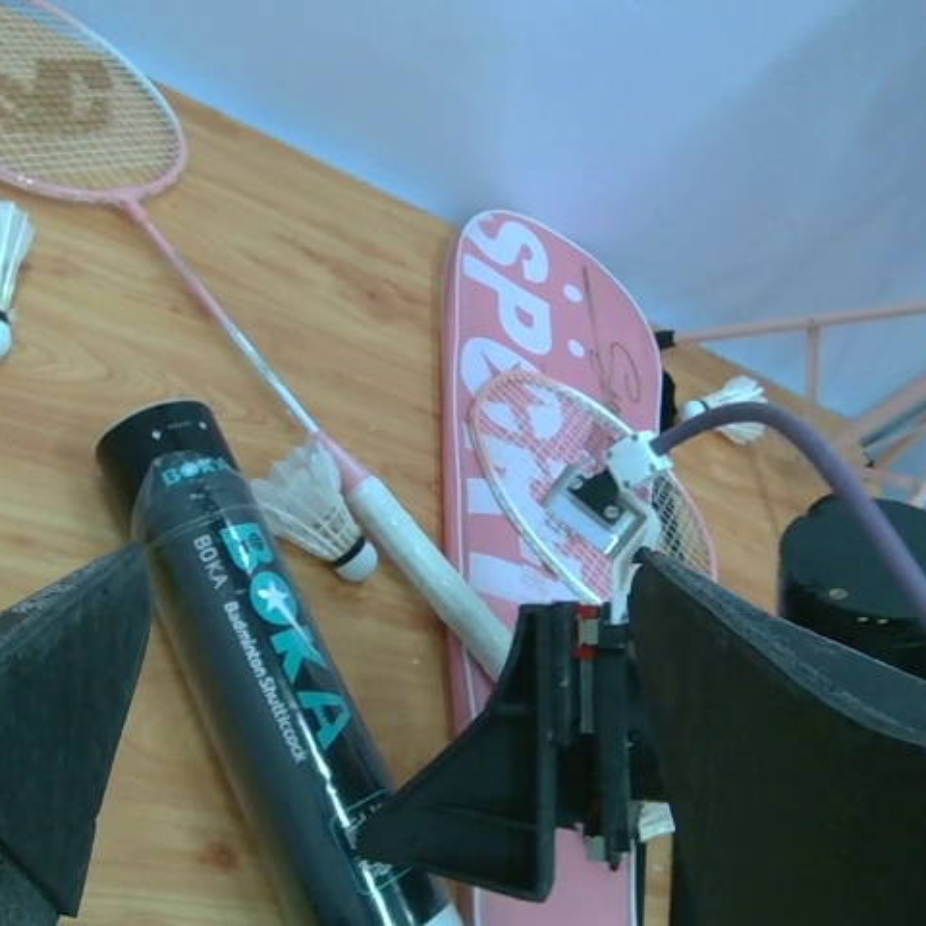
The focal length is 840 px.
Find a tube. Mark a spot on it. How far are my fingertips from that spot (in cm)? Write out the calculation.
Where the fingertips would meet: pixel (389, 568), depth: about 14.9 cm
Tube: pixel (311, 782), depth: about 35.9 cm
Ahead = object depth - fingertip depth = 35.9 - 14.9 = 21.0 cm
Right of the fingertips: about -3.6 cm
Down from the fingertips: about 11.7 cm
Distance = sqrt(ahead^2 + right^2 + down^2) = sqrt(21.0^2 + (-3.6)^2 + 11.7^2) = 24.3 cm
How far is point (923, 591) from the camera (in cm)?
23.5
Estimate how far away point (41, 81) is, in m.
0.603
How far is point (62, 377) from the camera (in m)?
0.482
